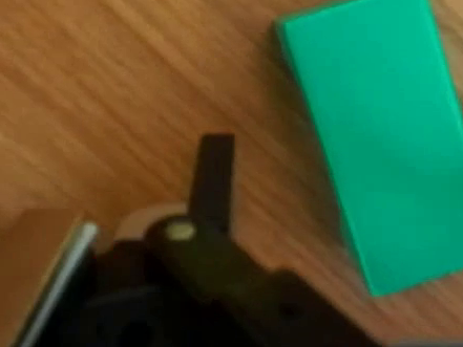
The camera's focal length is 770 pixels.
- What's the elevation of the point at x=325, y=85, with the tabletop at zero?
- 30 mm.
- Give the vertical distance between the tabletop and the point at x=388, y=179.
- 30 mm.
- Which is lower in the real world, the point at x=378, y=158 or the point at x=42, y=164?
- The point at x=42, y=164.
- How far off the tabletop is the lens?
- 192 mm.
